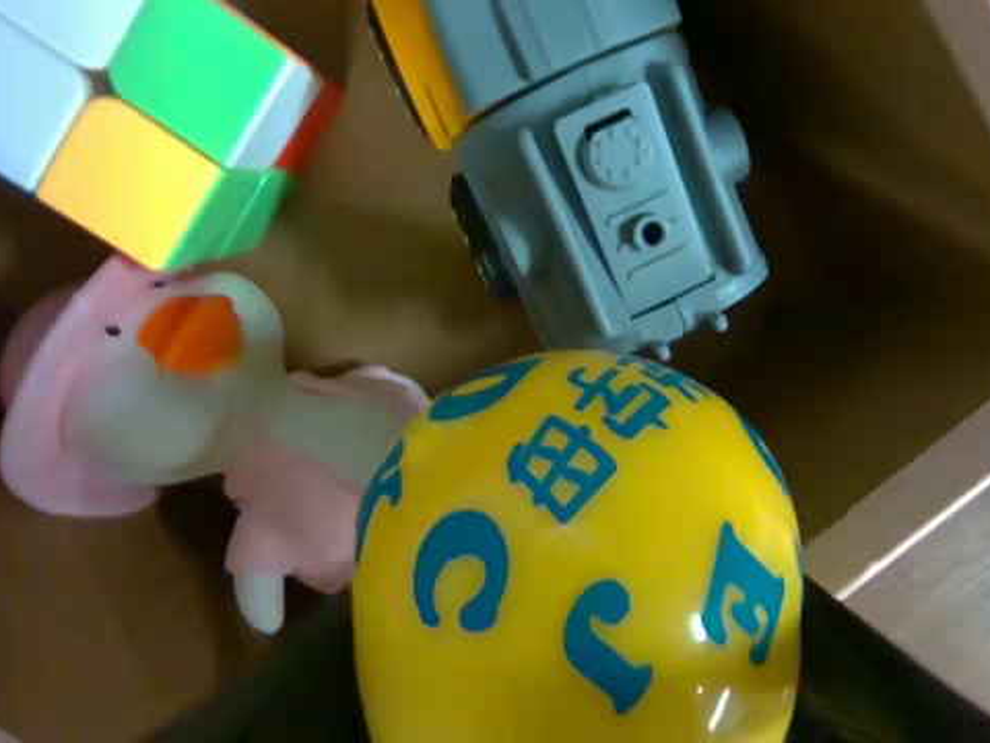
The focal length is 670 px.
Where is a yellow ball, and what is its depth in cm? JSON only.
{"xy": [574, 547], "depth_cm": 6.7}
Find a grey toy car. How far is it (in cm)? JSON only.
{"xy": [595, 176], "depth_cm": 11.4}
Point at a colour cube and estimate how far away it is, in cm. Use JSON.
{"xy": [120, 104], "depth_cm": 12.0}
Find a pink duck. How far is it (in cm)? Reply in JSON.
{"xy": [151, 393], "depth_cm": 13.7}
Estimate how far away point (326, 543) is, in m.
0.152
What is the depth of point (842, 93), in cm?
13.7
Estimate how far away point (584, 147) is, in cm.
11.3
